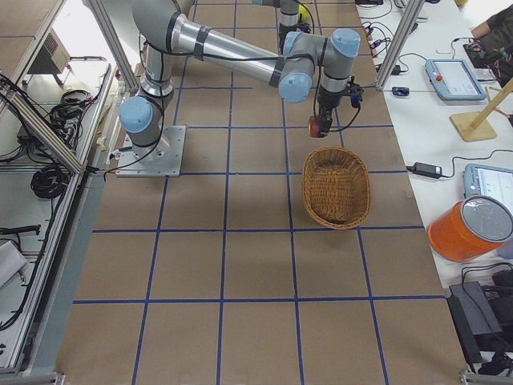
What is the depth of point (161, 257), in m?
1.02
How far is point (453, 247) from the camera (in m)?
1.00
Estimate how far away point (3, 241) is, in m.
1.72
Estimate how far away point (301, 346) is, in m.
0.89
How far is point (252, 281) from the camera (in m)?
0.98
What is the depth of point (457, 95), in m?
1.45
